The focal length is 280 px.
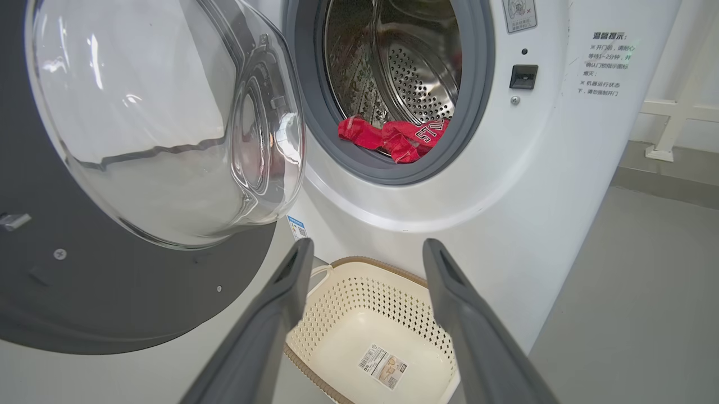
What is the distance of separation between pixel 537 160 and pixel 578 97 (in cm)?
6.7

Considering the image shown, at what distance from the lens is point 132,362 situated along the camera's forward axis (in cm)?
56.2

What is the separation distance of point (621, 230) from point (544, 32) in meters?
0.725

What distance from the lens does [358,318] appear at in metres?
0.587

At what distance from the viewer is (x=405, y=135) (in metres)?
0.464

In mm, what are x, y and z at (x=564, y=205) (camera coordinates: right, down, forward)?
(214, 3, 281)

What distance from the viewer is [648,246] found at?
0.643 meters

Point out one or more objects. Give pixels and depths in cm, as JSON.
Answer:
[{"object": "clothes", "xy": [393, 135], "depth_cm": 48.4}, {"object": "kerb", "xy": [663, 173], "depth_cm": 75.2}, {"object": "basket", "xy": [365, 291], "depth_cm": 58.0}]

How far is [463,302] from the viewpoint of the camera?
2.86 inches

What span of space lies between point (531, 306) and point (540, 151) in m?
0.226

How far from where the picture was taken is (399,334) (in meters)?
0.541

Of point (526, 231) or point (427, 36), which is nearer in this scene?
point (526, 231)

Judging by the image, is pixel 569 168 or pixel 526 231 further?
pixel 526 231

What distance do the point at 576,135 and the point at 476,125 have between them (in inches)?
3.93

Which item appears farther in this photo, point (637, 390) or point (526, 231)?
point (637, 390)

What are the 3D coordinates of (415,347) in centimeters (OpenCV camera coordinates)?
(10.8, 27.4, 51.5)

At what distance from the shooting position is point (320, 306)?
0.538 metres

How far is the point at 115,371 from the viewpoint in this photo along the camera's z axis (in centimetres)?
54.6
